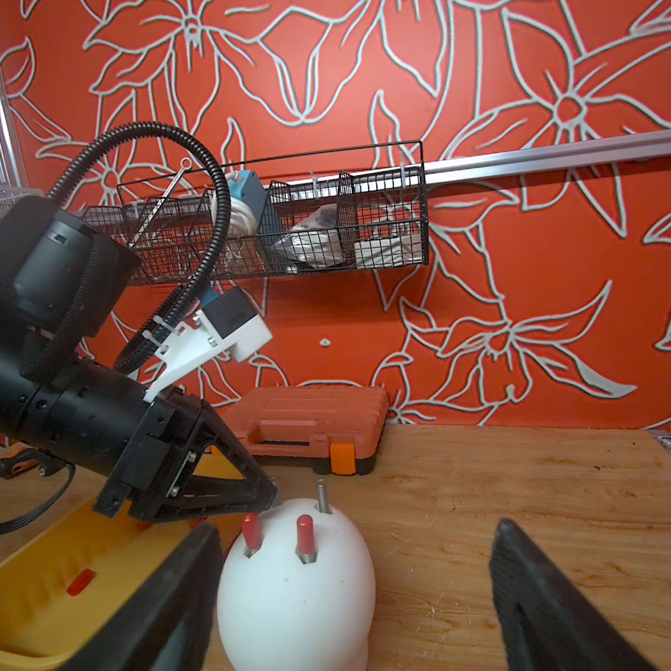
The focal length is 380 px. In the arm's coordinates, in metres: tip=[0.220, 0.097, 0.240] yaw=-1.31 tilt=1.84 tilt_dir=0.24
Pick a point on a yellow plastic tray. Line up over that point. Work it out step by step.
Yellow plastic tray: pixel (22, 586)
Going straight down, the gripper lands: below the picture
Error right in the picture ~ -0.330 m
Error up in the picture ~ 0.213 m
Picture right, in the arm's axes = (cos(yaw), sin(yaw)) = (cos(-1.31), sin(-1.31)) = (0.258, -0.966)
Picture up, in the arm's axes = (-sin(yaw), cos(yaw)) = (0.966, 0.258)
Move = error right * picture right + error up * picture up = -0.330 * (0.258, -0.966) + 0.213 * (0.966, 0.258) = (0.121, 0.374) m
Target = tip + move = (0.220, 0.097) + (0.121, 0.374) = (0.341, 0.471) m
Distance to move = sqrt(0.121**2 + 0.374**2) = 0.393 m
Already lined up (within 0.02 m)? 0.393 >= 0.02, so no
